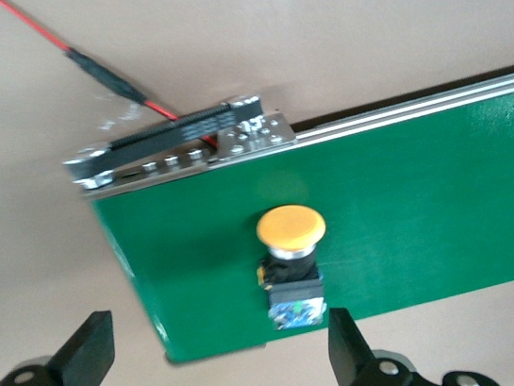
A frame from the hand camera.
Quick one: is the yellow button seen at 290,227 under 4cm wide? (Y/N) Y.
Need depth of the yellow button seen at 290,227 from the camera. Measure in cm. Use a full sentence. From the lens, the yellow button seen at 290,227 is about 22.3cm away.
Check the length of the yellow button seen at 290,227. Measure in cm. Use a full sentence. The length of the yellow button seen at 290,227 is about 4.2cm.
